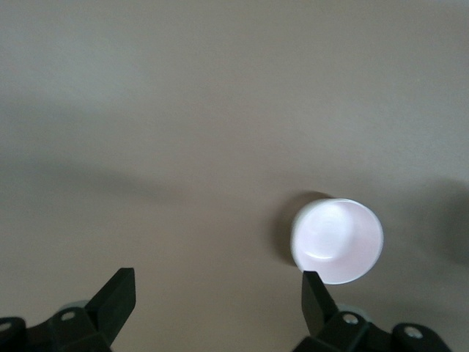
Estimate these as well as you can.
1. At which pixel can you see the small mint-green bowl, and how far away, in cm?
This photo doesn't show any small mint-green bowl.
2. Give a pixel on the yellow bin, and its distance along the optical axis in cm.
This photo doesn't show any yellow bin.
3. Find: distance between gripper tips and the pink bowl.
29.1 cm.
